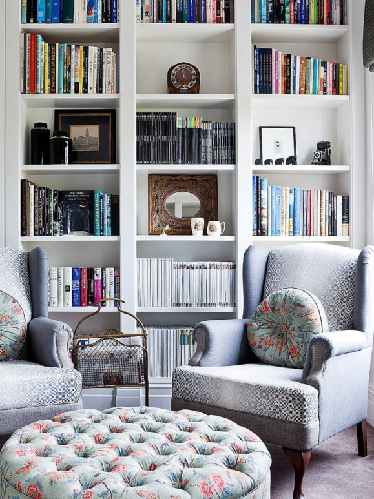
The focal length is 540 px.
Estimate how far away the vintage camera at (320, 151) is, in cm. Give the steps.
Opposite edges: (321, 141), (321, 165)
True size ≈ 14.9 cm
Size in the image = 165 − 141 = 24 px
Depth = focal length × true size / size in the image = 540 × 14.9 / 24 = 335.2 cm
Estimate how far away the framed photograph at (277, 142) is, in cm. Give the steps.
Opposite edges: (259, 145), (296, 145)
True size ≈ 23.3 cm
Size in the image = 296 − 259 = 37 px
Depth = focal length × true size / size in the image = 540 × 23.3 / 37 = 340.1 cm
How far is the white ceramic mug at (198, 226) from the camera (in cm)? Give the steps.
Opposite edges: (197, 217), (197, 236)
True size ≈ 11.5 cm
Size in the image = 236 − 217 = 19 px
Depth = focal length × true size / size in the image = 540 × 11.5 / 19 = 326.8 cm
